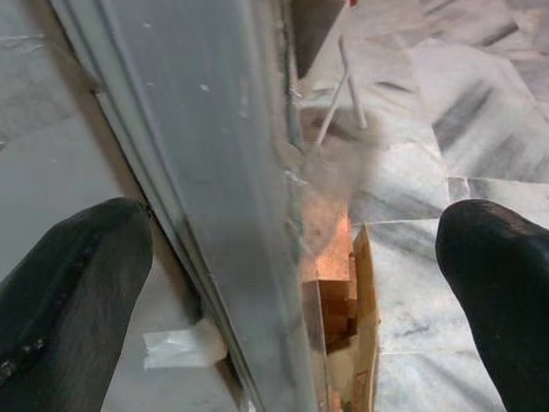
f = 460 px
Give me the depth of the spot at pixel (118, 87). [m] Just the number. 0.092
At what distance from the camera does the spot at pixel (211, 344) appear (m)? Just the number. 0.189
How much more distant than the spot at pixel (382, 397) is the spot at pixel (430, 121) (m)? Just the number. 0.395
Given the spot at pixel (228, 61) and the spot at pixel (230, 209), return the one farther from the camera. spot at pixel (230, 209)
